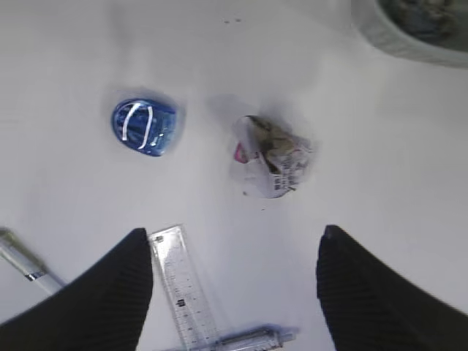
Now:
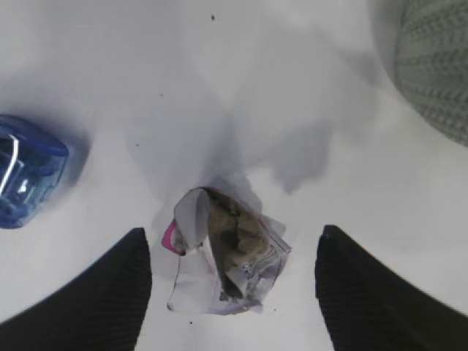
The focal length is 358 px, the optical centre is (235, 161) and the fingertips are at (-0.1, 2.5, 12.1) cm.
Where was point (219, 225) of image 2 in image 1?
[260, 135]
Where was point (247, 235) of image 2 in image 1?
[278, 139]
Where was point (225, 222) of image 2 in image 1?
[263, 133]
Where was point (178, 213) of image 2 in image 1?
[239, 136]
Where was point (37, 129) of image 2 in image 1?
[158, 103]
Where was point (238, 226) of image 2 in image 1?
[272, 136]
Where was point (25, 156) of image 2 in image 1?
[156, 116]
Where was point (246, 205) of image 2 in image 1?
[278, 127]
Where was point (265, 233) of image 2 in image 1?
[291, 139]
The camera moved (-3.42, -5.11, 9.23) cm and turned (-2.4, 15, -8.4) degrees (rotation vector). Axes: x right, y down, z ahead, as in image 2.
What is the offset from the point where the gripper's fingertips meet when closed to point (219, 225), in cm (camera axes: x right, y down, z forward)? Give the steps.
Same point in image 1: (260, 135)
Lens distortion: small
Corrected for the turn = (260, 135) rotated by (2.4, -15, 8.4) degrees = (170, 116)
Disparity in y = 116 − 225 = -109 px
Pixels from centre = 116 − 161 = -45 px
Depth = (focal length × move down − pixels from centre × move ahead) / disparity = (358 × (-5.11) − (-45) × 9.23) / (-109) = (-1829.38 − (-415.35)) / (-109) = -1414.03 / (-109) = 13.0 cm
Right of the camera = (x − centre x) × depth / focal length = (219 − 235) × 13.0 / 358 = -0.6 cm
Down from the camera = (y − centre y) × depth / focal length = (225 − 161) × 13.0 / 358 = 2.3 cm
From the fingertips = (right, down, depth) − fingertips = (-0.6, 2.3, 13.0) − (-0.1, 2.5, 12.1) = (-0.5, -0.2, 0.9) cm
Between the fingers? maybe
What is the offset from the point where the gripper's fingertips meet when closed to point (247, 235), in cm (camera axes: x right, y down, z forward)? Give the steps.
Same point in image 1: (278, 139)
Lens distortion: small
Corrected for the turn = (278, 139) rotated by (2.4, -15, 8.4) degrees = (188, 123)
Disparity in y = 123 − 235 = -112 px
Pixels from centre = 123 − 161 = -38 px
Depth = (focal length × move down − pixels from centre × move ahead) / disparity = (358 × (-5.11) − (-38) × 9.23) / (-112) = (-1829.38 − (-350.74)) / (-112) = -1478.64 / (-112) = 13.2 cm
Right of the camera = (x − centre x) × depth / focal length = (247 − 235) × 13.2 / 358 = 0.4 cm
Down from the camera = (y − centre y) × depth / focal length = (235 − 161) × 13.2 / 358 = 2.7 cm
From the fingertips = (right, down, depth) − fingertips = (0.4, 2.7, 13.2) − (-0.1, 2.5, 12.1) = (0.5, 0.2, 1.1) cm
Between the fingers? maybe
